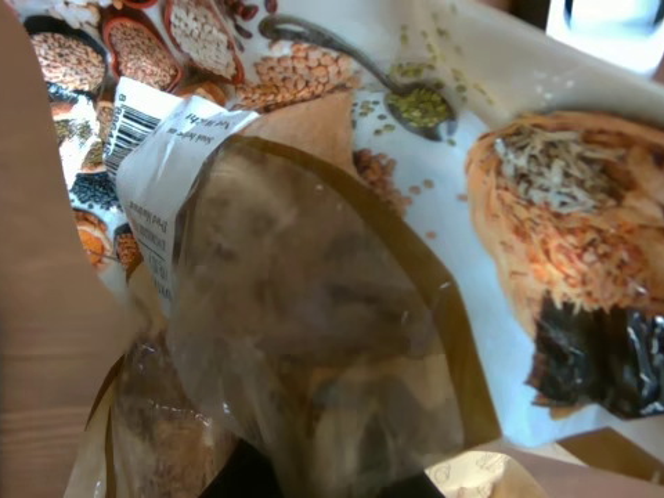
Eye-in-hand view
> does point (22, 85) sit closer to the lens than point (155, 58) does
Nope.
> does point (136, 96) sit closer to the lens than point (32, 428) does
Yep.
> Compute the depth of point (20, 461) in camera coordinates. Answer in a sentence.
The camera is 32.3 centimeters from point (20, 461).
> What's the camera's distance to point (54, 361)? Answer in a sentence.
That's 33.1 centimeters.
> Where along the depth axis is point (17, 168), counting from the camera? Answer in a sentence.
Point (17, 168) sits about 34.2 centimeters away.
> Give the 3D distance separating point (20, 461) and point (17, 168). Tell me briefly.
Best guess: 22.4 centimeters.
